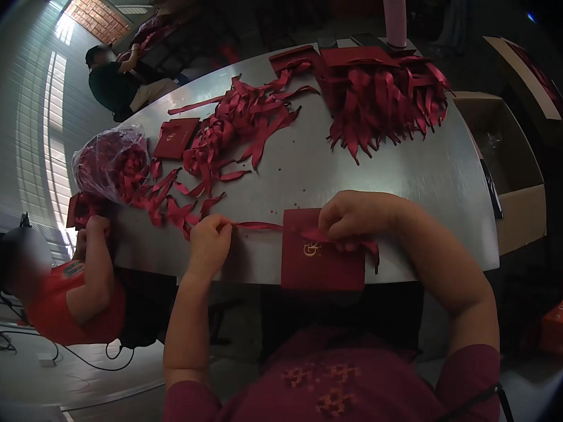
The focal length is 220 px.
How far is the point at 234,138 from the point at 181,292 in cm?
37.1

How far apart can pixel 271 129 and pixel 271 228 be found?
0.229 metres

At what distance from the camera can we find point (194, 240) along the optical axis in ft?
1.099

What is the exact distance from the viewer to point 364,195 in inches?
10.68

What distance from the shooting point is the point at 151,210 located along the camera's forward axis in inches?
20.00

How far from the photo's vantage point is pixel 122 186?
0.550 metres

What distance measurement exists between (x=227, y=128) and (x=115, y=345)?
82.7 centimetres

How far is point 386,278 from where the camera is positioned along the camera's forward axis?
0.374 metres

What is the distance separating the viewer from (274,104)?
1.540 ft

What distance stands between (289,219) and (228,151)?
0.255 meters

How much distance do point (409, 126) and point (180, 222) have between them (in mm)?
547

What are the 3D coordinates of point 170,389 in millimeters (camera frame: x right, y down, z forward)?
(-176, 285, 223)

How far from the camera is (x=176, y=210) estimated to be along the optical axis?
1.568 ft

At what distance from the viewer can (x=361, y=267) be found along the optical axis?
0.329m

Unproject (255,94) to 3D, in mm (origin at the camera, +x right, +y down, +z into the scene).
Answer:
(-62, -296, 491)

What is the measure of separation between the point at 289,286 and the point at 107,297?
46.0 cm

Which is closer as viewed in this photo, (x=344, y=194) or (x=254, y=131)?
(x=344, y=194)

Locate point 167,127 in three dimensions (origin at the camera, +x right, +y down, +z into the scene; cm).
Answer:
(-34.8, -26.6, 57.0)

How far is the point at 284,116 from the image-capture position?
457mm
